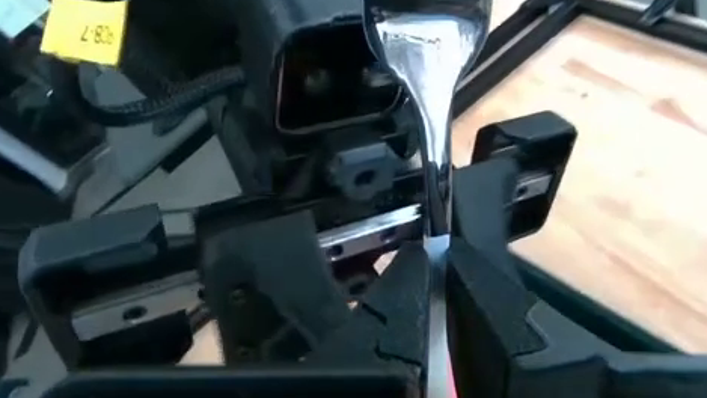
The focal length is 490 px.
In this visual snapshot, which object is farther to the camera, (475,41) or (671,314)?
(671,314)

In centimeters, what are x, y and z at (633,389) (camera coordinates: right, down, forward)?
(2.0, 1.4, 3.4)

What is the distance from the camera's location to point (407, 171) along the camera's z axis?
6.69 inches

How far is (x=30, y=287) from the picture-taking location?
0.440 ft

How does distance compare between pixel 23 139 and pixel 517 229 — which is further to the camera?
pixel 23 139

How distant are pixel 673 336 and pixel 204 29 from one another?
0.401 meters

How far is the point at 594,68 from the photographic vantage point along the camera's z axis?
576 mm

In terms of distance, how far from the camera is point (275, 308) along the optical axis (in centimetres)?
13.1

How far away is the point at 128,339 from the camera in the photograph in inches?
6.08

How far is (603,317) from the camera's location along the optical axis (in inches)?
15.40

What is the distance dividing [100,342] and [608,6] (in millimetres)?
682

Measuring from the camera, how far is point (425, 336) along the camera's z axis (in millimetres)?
66

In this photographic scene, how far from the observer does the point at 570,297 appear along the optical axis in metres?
0.415

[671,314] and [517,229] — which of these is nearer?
[517,229]

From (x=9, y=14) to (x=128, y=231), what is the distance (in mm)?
3207

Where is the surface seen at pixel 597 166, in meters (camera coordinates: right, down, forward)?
(0.258, -0.034, 0.495)

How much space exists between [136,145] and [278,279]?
36.34 inches
